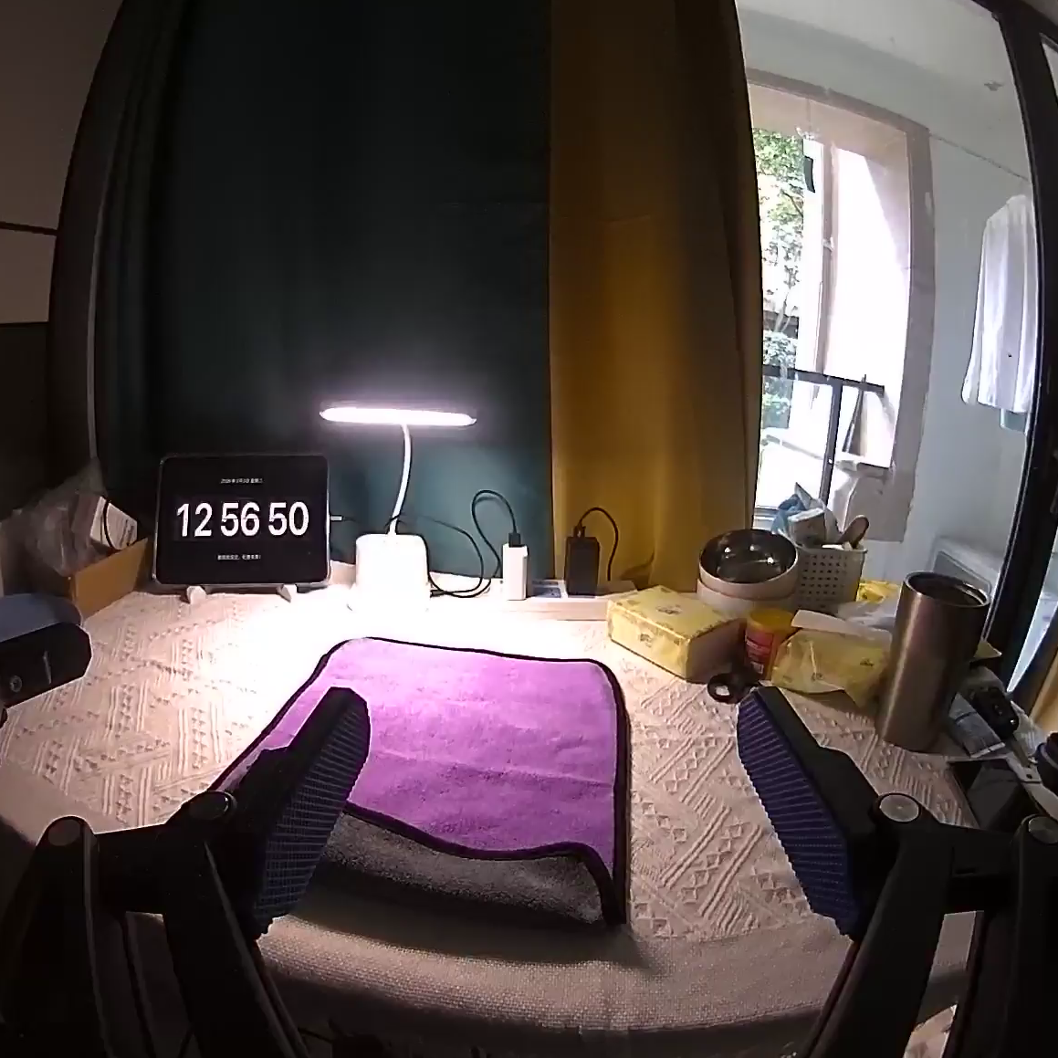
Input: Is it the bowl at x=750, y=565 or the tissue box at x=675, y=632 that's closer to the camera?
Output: The tissue box.
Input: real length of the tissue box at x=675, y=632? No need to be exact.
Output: Approximately 15 centimetres.
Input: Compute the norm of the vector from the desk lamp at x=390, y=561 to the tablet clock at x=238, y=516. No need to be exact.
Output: Approximately 22 centimetres.
